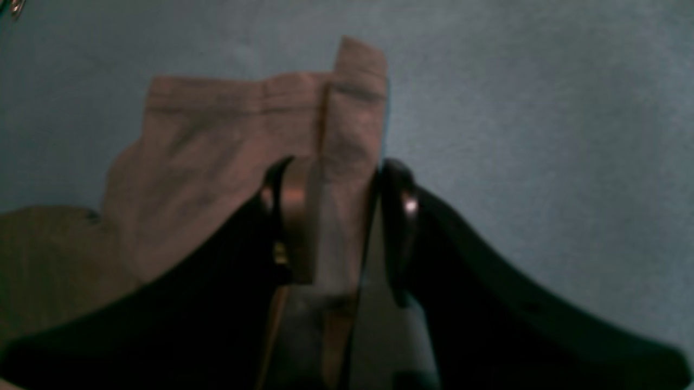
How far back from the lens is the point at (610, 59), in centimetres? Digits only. 8.4
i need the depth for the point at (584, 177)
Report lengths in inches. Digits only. 3.4
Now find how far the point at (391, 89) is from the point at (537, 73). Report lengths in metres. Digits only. 0.046
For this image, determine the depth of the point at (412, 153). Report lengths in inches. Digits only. 4.2
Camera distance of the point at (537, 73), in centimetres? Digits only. 9.1
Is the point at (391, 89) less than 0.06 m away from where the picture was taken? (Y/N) N
